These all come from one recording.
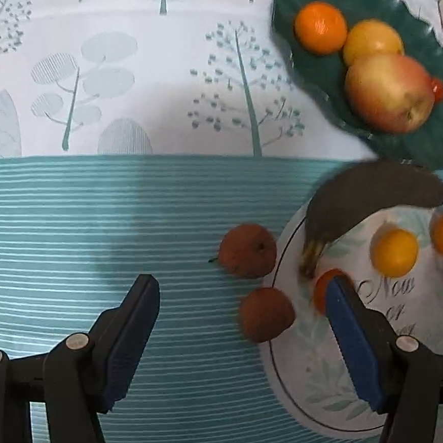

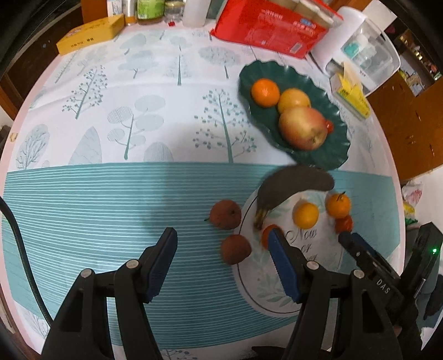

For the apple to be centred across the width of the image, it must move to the left.
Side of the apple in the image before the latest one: right.
